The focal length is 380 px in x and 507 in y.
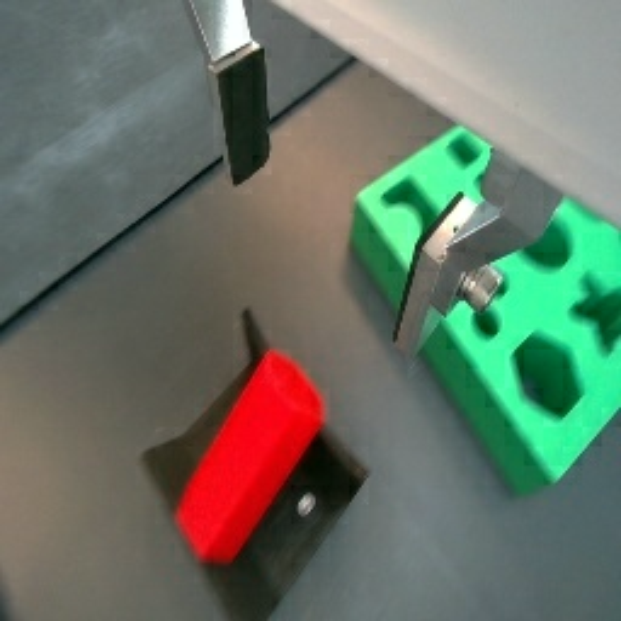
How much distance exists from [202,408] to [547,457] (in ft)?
0.865

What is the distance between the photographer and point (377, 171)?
0.427 m

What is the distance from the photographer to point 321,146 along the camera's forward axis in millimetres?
438

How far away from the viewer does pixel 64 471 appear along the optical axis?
29.7 cm

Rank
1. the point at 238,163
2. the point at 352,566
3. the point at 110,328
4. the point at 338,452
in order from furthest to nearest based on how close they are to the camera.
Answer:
the point at 110,328 > the point at 352,566 > the point at 338,452 > the point at 238,163

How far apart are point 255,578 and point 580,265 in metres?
0.330

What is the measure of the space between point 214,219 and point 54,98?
0.161m

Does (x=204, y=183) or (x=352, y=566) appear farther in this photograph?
(x=204, y=183)

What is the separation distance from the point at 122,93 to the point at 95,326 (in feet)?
0.561

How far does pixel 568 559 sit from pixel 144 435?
1.118ft

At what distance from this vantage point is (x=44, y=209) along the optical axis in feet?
1.122

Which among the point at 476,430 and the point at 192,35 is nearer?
the point at 476,430

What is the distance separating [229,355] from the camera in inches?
13.33

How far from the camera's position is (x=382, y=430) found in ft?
1.045

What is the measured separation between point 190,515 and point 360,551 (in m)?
0.128

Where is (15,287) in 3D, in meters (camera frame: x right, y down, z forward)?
(-0.259, -0.016, 0.337)

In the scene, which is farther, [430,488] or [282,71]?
[282,71]

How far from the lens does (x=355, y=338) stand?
0.349 meters

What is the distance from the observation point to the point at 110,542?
0.280 metres

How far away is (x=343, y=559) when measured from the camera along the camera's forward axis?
11.09 inches

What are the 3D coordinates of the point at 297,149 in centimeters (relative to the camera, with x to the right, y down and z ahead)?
(-0.7, -13.9, 43.5)

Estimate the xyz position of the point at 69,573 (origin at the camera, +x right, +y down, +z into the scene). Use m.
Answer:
(-0.170, 0.143, 0.272)

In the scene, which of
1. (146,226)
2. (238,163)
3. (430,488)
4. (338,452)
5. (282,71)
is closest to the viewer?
(238,163)
